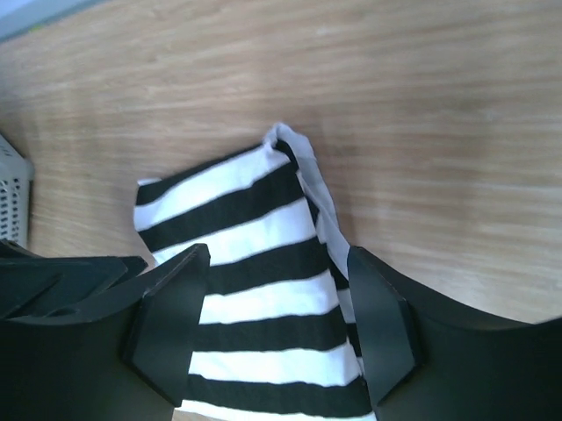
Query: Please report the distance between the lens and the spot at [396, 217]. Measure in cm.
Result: 17.7
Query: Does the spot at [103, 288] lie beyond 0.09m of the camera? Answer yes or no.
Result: yes
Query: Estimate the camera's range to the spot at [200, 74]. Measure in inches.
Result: 9.2
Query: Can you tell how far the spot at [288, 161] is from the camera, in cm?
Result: 18.7
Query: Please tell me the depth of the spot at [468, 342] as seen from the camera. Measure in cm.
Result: 5.3
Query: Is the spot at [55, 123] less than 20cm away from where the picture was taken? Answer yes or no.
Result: no
